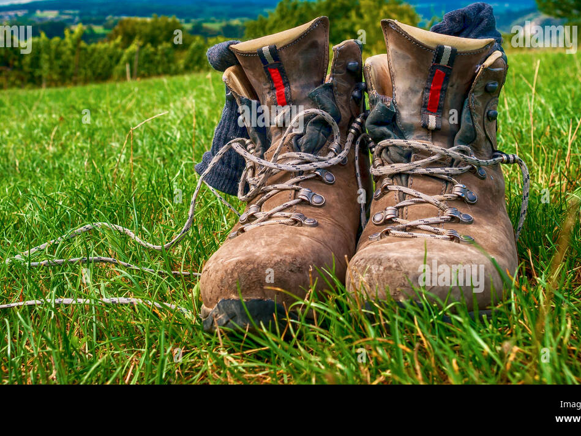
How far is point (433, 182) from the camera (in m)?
0.481
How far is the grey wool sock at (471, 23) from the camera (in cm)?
52.7
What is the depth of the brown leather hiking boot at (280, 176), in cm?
51.3
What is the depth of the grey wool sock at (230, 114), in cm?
58.9
